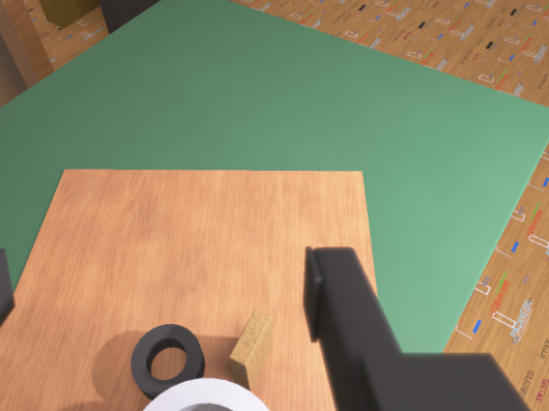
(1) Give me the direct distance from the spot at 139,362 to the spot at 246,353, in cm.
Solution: approx. 9 cm
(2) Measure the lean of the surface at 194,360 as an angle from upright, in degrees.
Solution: approx. 90 degrees
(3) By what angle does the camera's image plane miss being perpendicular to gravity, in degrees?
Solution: approx. 37 degrees
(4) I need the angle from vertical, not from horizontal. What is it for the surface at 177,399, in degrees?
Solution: approx. 90 degrees
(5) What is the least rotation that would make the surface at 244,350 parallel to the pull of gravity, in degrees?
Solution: approx. 89 degrees
